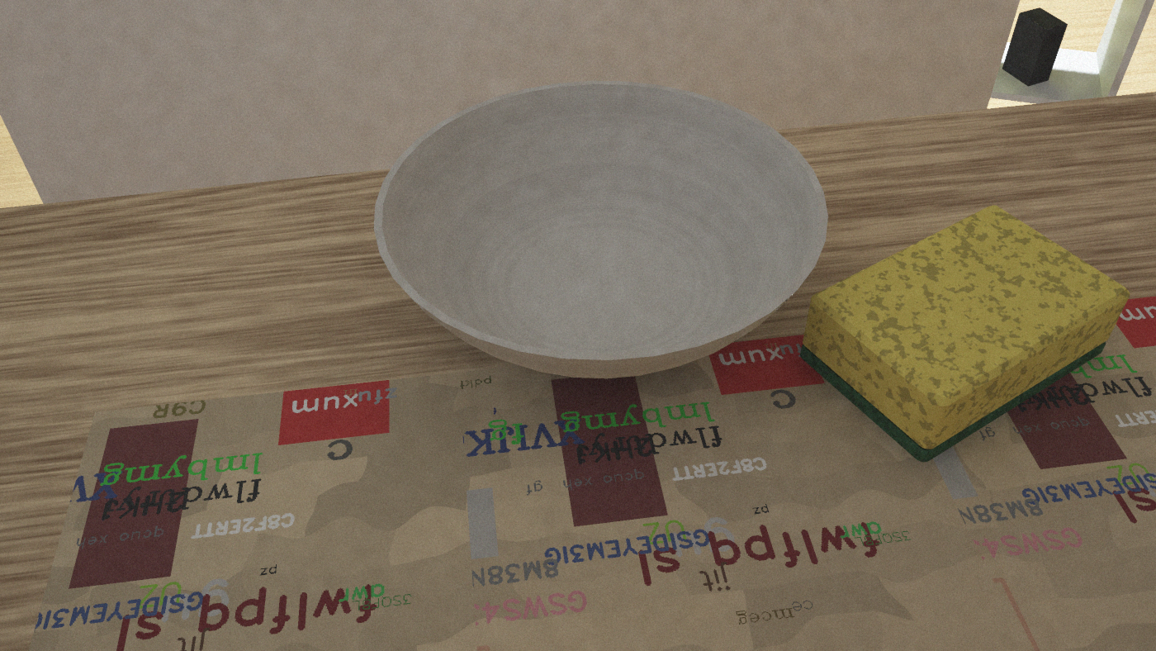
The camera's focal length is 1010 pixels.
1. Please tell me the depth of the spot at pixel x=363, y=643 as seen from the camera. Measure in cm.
30.2 cm
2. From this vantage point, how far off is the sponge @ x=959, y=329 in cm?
34.7 cm
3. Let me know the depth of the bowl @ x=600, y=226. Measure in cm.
43.5 cm
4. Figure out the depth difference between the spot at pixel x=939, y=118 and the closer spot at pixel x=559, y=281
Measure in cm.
8.8 cm
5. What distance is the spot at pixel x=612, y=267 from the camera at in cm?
41.6 cm
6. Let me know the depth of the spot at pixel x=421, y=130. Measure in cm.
78.1 cm
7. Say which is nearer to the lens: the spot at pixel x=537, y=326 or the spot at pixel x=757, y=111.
The spot at pixel x=537, y=326
